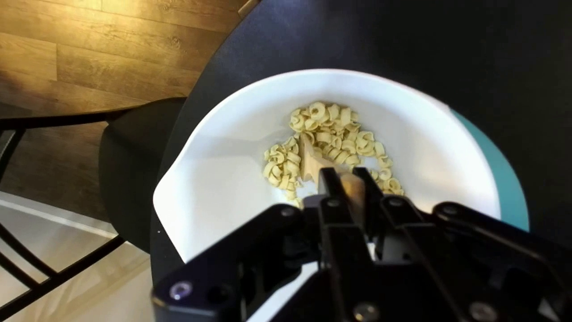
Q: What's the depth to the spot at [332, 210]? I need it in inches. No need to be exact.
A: 5in or so.
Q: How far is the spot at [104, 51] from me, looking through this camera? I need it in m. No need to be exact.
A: It's roughly 1.38m from the lens.
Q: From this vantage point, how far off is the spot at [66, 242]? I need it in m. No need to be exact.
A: The camera is 1.43m from the spot at [66, 242].
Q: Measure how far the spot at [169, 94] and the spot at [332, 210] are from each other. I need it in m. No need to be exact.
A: It comes to 1.39m.
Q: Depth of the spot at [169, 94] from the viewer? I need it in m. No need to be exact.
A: Looks like 1.37m.
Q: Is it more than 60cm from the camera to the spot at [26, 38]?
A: Yep
